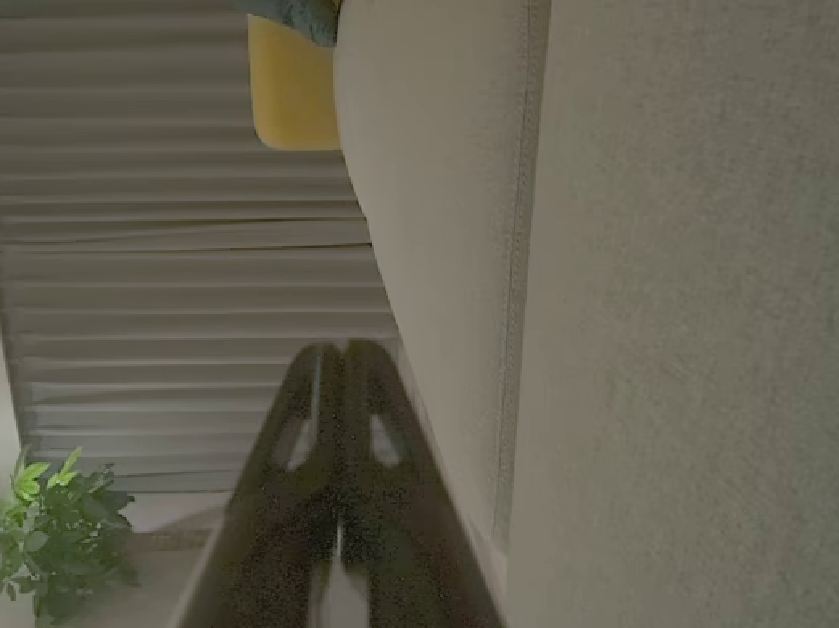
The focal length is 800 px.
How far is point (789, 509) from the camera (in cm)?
18.9
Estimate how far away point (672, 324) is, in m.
0.242
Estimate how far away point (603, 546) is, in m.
0.300
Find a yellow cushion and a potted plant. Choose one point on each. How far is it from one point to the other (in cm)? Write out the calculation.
Yellow cushion: pixel (287, 60), depth ≈ 271.7 cm
Potted plant: pixel (57, 524), depth ≈ 355.3 cm
Offset across the image ≈ 211.8 cm
Depth offset = 355.3 − 271.7 = 83.6 cm
Total distance = √(offset across the image² + depth offset²) = √(211.8² + 83.6²) = 227.7 cm
